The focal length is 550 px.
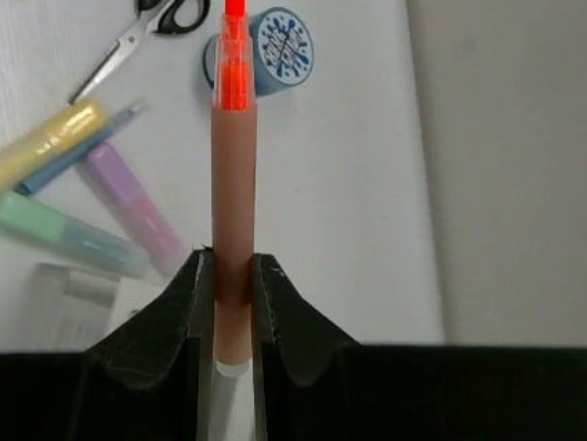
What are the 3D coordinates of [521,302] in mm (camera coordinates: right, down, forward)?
(244, 87, 622)

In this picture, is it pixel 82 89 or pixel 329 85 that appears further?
pixel 329 85

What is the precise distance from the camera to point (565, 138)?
56.5 centimetres

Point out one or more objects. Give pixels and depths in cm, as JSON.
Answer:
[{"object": "orange marker", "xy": [232, 177], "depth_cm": 12.9}]

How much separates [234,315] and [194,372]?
5.9 centimetres

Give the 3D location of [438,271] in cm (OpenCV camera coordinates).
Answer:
(17.2, 6.1, 68.3)

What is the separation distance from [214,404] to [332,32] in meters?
0.402

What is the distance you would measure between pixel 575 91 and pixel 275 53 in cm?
31.7

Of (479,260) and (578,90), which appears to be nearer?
(578,90)

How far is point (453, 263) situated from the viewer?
0.673 meters

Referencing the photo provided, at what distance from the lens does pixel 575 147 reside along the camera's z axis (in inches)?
22.05

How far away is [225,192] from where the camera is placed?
0.430ft

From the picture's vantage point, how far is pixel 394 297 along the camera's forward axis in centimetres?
62.3

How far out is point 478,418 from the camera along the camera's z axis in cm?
3.3

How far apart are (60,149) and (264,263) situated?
27.3 cm

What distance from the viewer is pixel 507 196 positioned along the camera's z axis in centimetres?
61.5

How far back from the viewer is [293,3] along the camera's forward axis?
528mm

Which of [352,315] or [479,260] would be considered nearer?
[352,315]
